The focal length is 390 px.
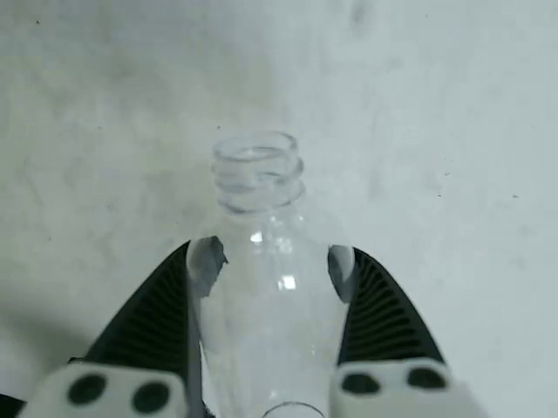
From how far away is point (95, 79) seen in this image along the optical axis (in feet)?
0.548

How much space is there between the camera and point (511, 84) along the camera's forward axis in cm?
15.3

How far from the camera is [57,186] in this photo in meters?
0.194

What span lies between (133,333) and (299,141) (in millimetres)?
107

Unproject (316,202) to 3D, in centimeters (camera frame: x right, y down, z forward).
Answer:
(1.4, -0.3, 18.5)

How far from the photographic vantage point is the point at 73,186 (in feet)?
0.635

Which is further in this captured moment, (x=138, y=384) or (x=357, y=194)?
(x=357, y=194)

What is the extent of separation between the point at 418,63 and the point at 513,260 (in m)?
0.108

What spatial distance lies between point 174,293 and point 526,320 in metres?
0.190

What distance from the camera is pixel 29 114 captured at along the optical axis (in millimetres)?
177

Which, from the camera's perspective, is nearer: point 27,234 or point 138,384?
point 138,384

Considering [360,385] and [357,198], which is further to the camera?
[357,198]

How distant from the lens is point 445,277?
0.199m

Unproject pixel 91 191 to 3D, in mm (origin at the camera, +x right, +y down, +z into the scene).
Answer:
(-96, -9, 194)

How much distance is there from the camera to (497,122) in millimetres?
160

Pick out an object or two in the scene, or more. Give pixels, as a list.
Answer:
- clear uncapped bottle (259, 165)

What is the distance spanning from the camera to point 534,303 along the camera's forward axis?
0.202 meters

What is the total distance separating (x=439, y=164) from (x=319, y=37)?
74mm
